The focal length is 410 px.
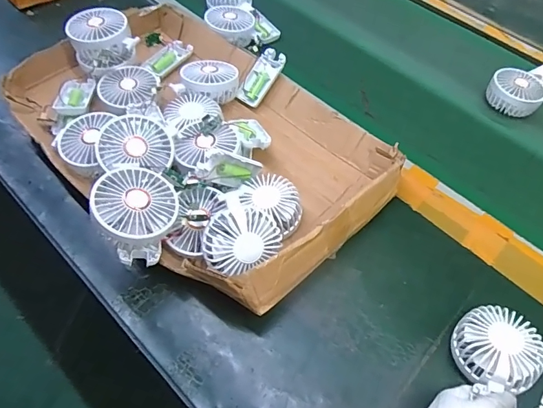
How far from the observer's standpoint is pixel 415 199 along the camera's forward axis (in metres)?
0.574

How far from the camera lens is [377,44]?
0.798 meters

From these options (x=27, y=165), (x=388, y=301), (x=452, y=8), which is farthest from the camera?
(x=452, y=8)

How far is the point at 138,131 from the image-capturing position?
0.517 metres

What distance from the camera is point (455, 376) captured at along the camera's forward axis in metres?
0.442

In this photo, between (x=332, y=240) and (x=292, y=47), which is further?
(x=292, y=47)

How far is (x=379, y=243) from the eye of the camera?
0.537 m

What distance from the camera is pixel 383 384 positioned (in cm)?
44.2

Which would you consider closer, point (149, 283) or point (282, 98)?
point (149, 283)

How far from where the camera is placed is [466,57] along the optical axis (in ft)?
2.497

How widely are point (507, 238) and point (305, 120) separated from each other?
0.330 m

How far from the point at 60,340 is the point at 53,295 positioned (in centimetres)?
12.8

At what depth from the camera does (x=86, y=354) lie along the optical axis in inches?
43.94

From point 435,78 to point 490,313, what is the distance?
0.463 m

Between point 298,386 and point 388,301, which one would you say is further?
point 388,301

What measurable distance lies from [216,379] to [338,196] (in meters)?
0.278

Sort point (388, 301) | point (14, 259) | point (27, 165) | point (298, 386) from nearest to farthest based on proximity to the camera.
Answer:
point (298, 386)
point (388, 301)
point (27, 165)
point (14, 259)

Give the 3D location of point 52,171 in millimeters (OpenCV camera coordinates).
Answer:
(-305, -45, 587)

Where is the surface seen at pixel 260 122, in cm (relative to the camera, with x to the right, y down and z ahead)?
(-1.6, -12.9, 65.2)

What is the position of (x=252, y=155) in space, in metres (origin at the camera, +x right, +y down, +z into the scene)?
(-0.027, -0.071, 0.598)

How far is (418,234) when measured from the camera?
0.549m

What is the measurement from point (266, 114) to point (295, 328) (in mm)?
340

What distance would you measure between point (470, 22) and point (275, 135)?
0.516 metres
